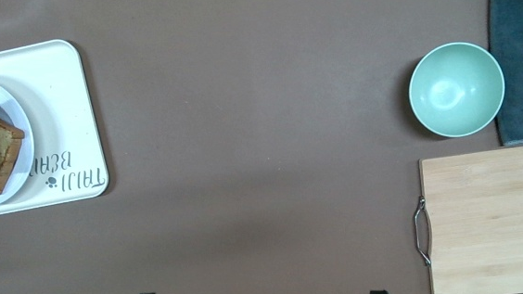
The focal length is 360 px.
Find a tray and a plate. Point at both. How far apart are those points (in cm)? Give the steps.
Tray: at (42, 74), depth ≈ 59.5 cm
Plate: at (5, 107), depth ≈ 60.4 cm
Gap in the image plane ≈ 8.7 cm
Depth gap = 60.4 - 59.5 = 0.9 cm
Total distance = √(gap in the image plane² + depth gap²) = √(8.7² + 0.9²) = 8.7 cm
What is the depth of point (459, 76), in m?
0.545
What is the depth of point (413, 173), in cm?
57.9
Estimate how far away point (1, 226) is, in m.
0.631
